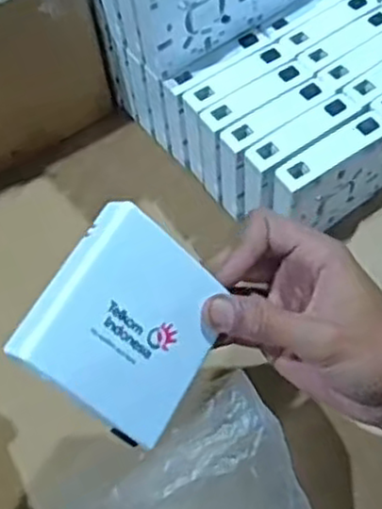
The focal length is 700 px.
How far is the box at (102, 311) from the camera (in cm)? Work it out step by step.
Endpoints: (179, 244), (70, 398)
Real span ~ 9.0 cm
Span in pixels = sqrt((179 - 70)**2 + (398 - 244)**2) = 189 px
Depth = focal length * real span / span in pixels = 700 * 9.0 / 189 = 33.3 cm
